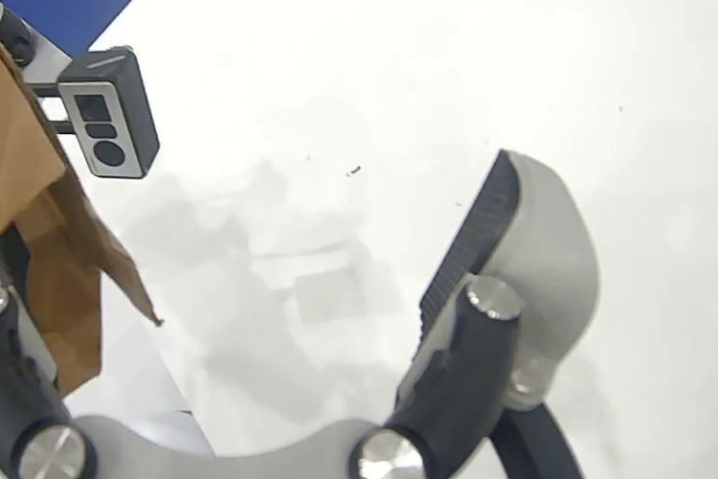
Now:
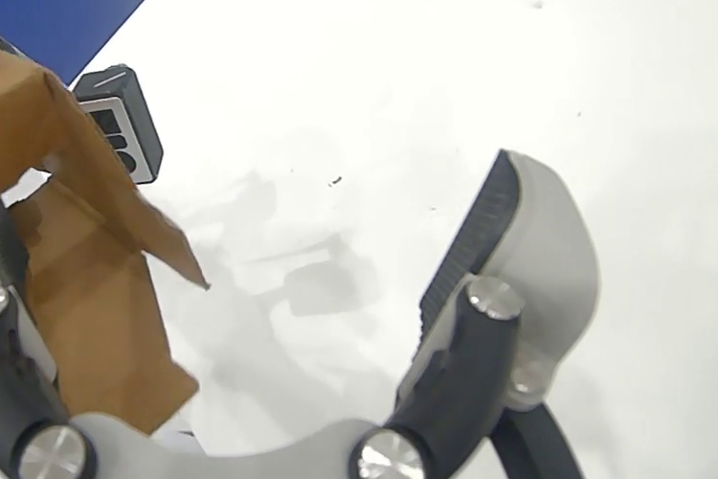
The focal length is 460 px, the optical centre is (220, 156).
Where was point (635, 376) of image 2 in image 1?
[658, 387]
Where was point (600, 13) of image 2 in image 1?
[638, 2]
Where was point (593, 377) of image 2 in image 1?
[613, 386]
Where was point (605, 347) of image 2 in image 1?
[628, 355]
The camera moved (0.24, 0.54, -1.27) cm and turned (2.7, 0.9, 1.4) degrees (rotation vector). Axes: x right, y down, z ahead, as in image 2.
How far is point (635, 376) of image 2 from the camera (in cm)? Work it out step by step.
In image 1: (658, 387)
Lens distortion: too large to triangulate
Depth by eye ≈ 22.4 cm
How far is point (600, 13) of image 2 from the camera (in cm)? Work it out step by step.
In image 1: (638, 2)
Lens distortion: too large to triangulate
Depth by eye ≈ 32.8 cm
